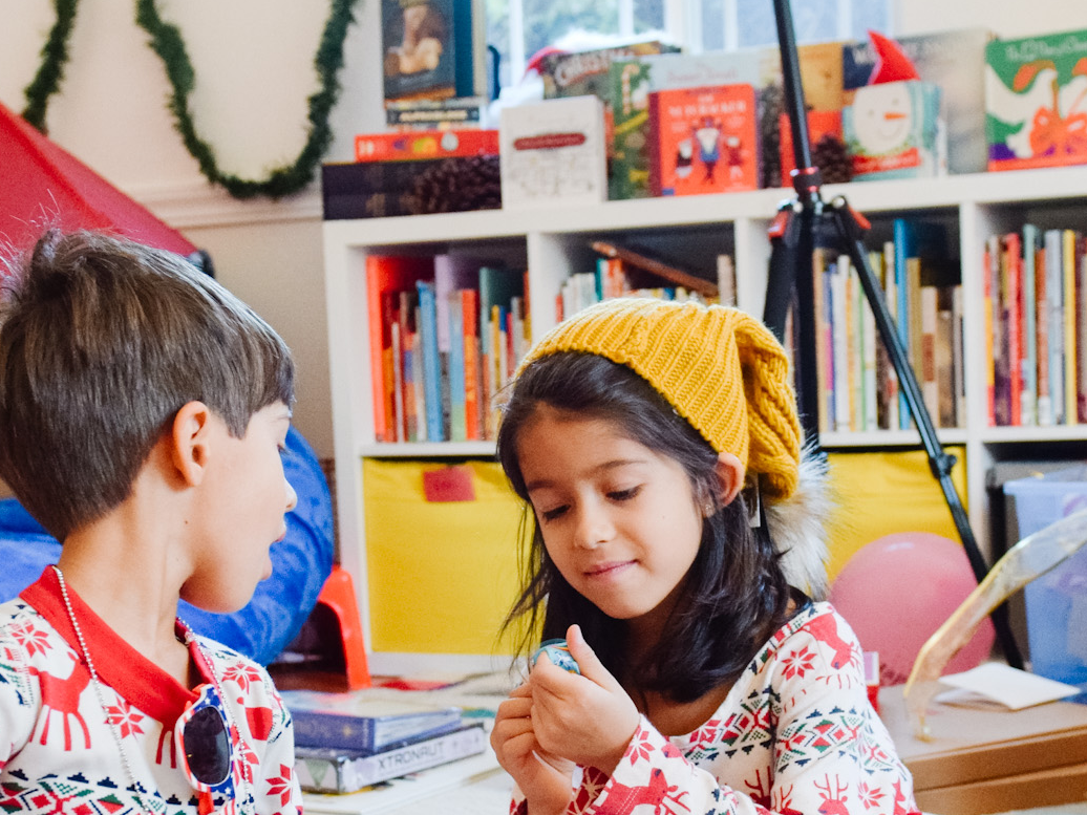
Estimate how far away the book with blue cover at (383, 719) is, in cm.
224.0
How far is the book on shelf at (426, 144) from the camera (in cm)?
308.0
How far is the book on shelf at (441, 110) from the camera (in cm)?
313.5
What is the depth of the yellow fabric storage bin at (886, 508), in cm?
277.0
